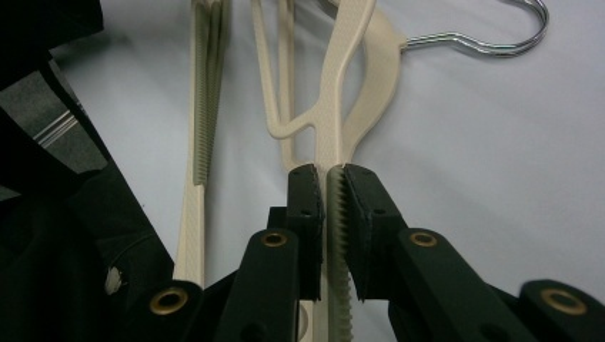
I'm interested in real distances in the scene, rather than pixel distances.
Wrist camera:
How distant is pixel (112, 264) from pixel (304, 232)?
22.8 centimeters.
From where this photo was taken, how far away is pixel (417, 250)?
6.5 centimeters.
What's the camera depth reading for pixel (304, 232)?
7.6 centimeters.
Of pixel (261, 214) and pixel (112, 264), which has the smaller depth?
Pixel (261, 214).
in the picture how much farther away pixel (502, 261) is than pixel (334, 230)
4.1 centimeters.
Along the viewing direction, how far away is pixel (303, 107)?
18.8 centimeters.
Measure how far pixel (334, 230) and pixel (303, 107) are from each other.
11.2 centimeters.
